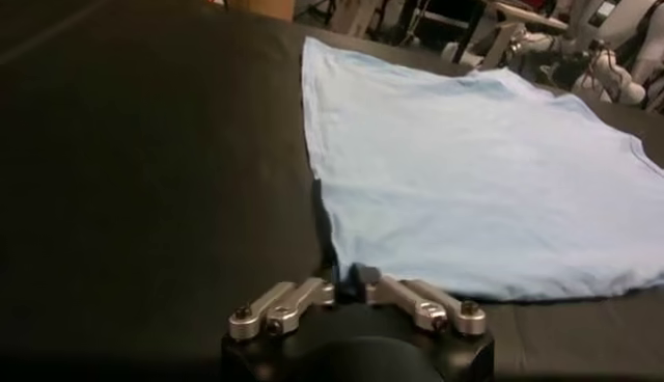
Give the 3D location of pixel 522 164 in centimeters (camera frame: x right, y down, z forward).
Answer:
(22.6, -3.3, 40.3)

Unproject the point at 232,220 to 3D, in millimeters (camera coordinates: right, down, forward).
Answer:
(-73, 21, 249)

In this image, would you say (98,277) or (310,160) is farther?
(310,160)

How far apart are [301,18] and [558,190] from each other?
332.8cm

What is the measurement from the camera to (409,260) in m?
0.267

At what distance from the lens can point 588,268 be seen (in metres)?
0.293

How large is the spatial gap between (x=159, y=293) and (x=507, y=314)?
236 mm

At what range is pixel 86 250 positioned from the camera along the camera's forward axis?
0.674ft

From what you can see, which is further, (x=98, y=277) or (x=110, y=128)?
(x=110, y=128)

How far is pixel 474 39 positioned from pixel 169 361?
345.6 cm

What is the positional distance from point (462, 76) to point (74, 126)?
0.581 metres

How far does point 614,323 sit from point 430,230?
0.520ft

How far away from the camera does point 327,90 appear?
1.385ft

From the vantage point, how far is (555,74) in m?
1.906

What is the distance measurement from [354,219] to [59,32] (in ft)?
1.302

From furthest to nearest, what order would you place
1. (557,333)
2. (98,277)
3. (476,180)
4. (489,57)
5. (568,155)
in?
(489,57)
(568,155)
(476,180)
(557,333)
(98,277)

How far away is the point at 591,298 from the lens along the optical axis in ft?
0.916

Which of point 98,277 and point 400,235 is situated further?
point 400,235

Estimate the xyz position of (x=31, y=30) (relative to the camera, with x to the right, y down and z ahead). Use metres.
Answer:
(-0.327, -0.176, 0.368)

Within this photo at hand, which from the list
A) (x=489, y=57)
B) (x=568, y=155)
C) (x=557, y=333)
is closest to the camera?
(x=557, y=333)

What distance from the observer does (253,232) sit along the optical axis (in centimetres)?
24.7

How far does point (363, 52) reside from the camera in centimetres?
56.9

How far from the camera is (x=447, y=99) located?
0.494 metres
